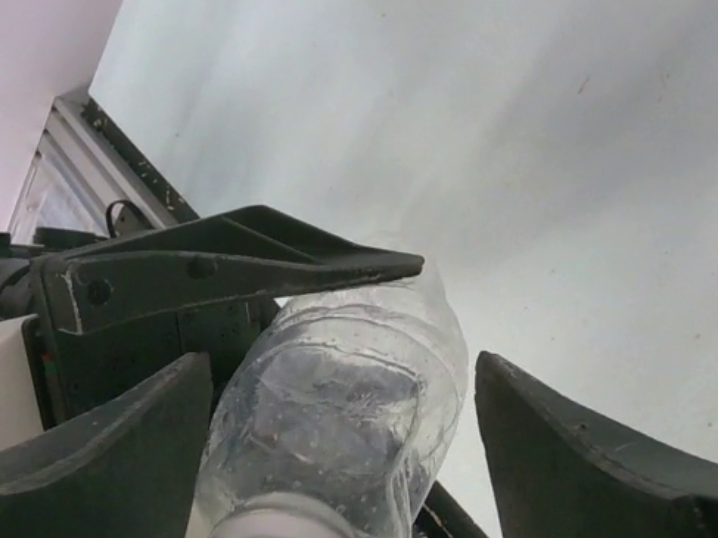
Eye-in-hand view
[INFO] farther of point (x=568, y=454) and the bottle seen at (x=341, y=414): The bottle seen at (x=341, y=414).
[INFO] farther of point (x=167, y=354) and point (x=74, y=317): Point (x=167, y=354).
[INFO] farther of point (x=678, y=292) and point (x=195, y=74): Point (x=195, y=74).
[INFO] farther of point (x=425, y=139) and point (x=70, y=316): Point (x=425, y=139).
